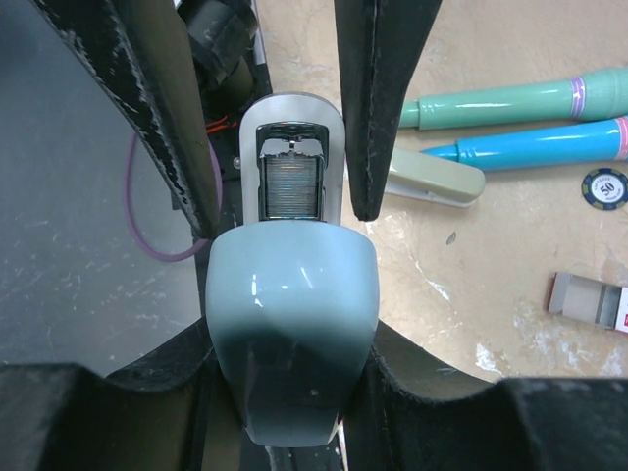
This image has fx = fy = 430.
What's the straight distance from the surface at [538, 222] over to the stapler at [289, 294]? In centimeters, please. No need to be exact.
Looks like 40 cm.
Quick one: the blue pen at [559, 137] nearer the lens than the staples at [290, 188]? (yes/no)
No
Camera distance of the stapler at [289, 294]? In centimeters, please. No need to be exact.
Its depth is about 6 cm.
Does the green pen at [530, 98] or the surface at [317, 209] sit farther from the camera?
The green pen at [530, 98] sits farther back.
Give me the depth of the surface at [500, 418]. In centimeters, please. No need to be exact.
Estimated at 3 cm.
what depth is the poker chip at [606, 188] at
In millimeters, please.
It's roughly 393 mm from the lens.
